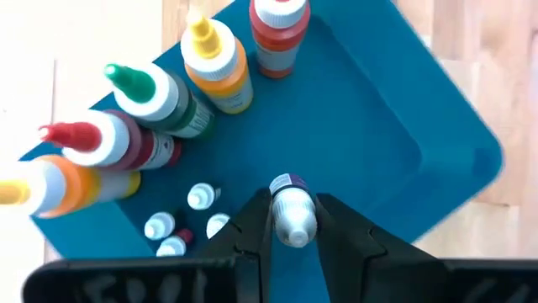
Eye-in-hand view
Tell me if the tiny white-topped bottle located at (204, 194) would slide into a 5 cm opening without touching the sides. Answer yes or no.
=> Yes.
Distance of the small food-coloring bottle located at (213, 53) from the lens?
=> Depth: 13.0 cm.
Measure the straight-line distance from the white cap located at (281, 13) to the blue tray located at (366, 124).
=> Roughly 12.8 cm in a straight line.
Distance of the tiny white-topped bottle located at (204, 194) relative to the small food-coloring bottle located at (213, 53)?
=> Just about 9.6 cm.
